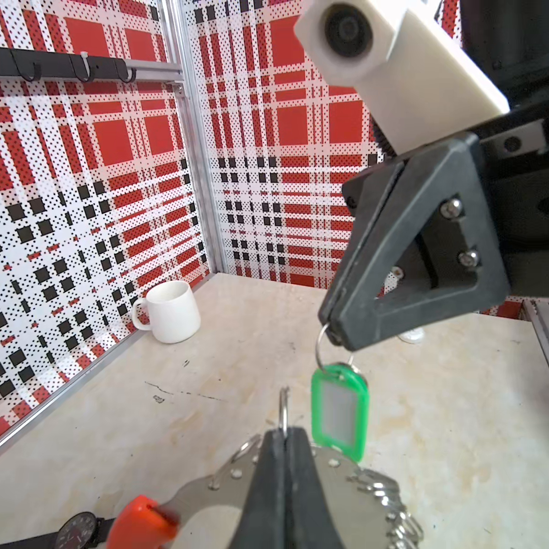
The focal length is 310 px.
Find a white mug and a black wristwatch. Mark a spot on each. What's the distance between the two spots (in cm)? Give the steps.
White mug: pixel (173, 311), depth: about 57.3 cm
Black wristwatch: pixel (84, 530), depth: about 33.2 cm
Gap in the image plane: about 19.2 cm
Depth gap = 57.3 - 33.2 = 24.1 cm
Straight-line distance = sqrt(gap in the image plane^2 + depth gap^2) = sqrt(19.2^2 + 24.1^2) = 30.8 cm
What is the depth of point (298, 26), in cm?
11.9
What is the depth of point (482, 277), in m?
0.13
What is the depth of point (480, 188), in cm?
12.2
